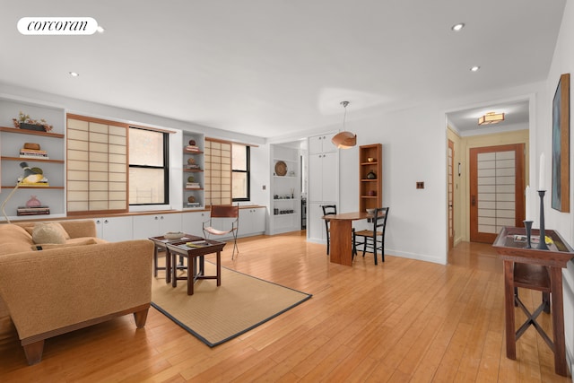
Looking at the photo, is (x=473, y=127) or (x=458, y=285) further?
(x=473, y=127)

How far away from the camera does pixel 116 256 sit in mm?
2141

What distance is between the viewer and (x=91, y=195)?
185 inches

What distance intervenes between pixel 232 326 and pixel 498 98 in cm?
471

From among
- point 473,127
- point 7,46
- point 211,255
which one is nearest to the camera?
point 7,46

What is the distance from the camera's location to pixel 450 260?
4.60 metres

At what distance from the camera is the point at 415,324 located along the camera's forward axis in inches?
95.5

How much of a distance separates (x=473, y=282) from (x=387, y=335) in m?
2.05

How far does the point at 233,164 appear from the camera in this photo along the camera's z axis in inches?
286

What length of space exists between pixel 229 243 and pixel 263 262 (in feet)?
6.11

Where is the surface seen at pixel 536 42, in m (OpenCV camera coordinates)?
(2.51, -1.50, 2.70)

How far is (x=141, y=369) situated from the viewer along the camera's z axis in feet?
5.90

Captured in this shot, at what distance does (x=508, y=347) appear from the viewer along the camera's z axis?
1.94 meters

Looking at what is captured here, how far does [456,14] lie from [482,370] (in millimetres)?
2748

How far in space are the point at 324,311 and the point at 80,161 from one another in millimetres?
4672

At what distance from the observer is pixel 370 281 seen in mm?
3555

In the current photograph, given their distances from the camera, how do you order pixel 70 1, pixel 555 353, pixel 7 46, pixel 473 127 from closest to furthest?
1. pixel 555 353
2. pixel 70 1
3. pixel 7 46
4. pixel 473 127

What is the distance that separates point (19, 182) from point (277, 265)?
13.0 ft

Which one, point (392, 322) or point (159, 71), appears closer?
point (392, 322)

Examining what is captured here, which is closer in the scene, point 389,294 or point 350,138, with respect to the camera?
point 389,294

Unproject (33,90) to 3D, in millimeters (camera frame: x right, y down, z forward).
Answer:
(-3743, -1497, 3959)

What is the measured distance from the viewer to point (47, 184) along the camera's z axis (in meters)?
4.11

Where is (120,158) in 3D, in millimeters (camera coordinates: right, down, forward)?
(-3145, -627, 5066)
